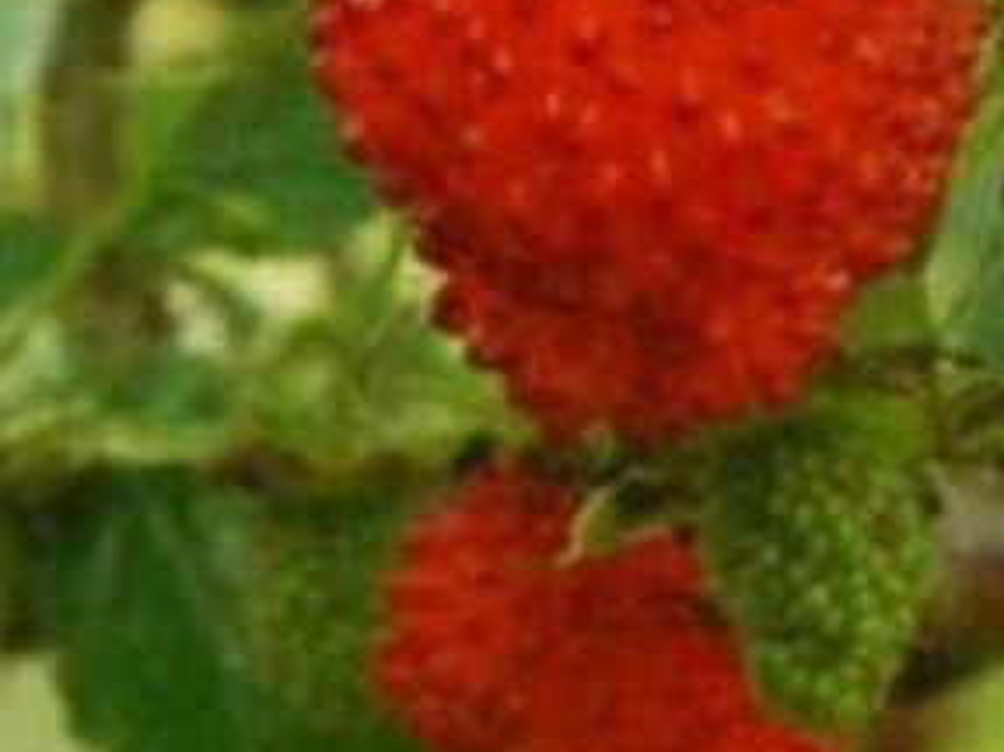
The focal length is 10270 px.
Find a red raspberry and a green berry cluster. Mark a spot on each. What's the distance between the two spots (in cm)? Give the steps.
Red raspberry: at (645, 99), depth ≈ 31.8 cm
Green berry cluster: at (823, 550), depth ≈ 32.9 cm
Offset in the image plane ≈ 1.5 cm
Depth offset = 32.9 − 31.8 = 1.1 cm
Straight-line distance = √(offset in the image plane² + depth offset²) = √(1.5² + 1.1²) = 1.9 cm
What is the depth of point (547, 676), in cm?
34.6
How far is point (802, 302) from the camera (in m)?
0.32
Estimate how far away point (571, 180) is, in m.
0.32
